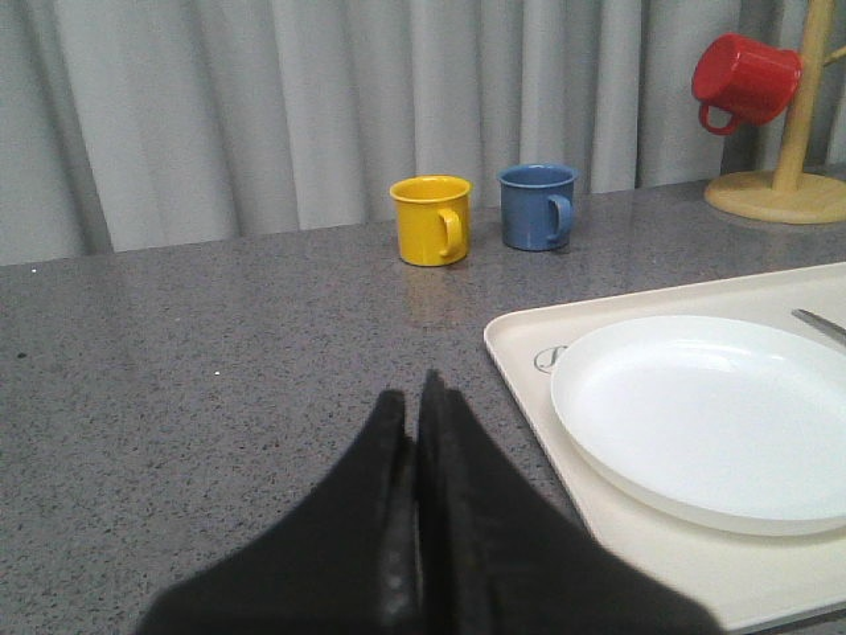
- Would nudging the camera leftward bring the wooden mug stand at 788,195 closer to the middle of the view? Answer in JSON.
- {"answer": "no"}
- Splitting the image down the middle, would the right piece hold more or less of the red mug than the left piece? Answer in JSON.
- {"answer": "more"}
